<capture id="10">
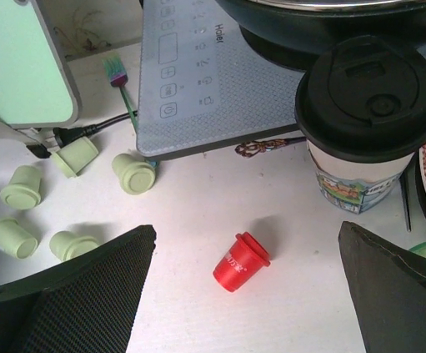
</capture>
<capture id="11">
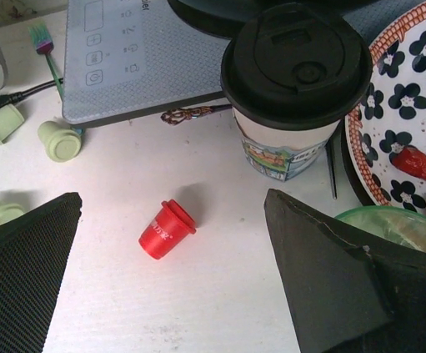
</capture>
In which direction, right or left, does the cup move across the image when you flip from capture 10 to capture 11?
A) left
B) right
A
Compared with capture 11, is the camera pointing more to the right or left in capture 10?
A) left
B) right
A
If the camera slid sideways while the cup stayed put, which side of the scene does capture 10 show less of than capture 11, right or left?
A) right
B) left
A
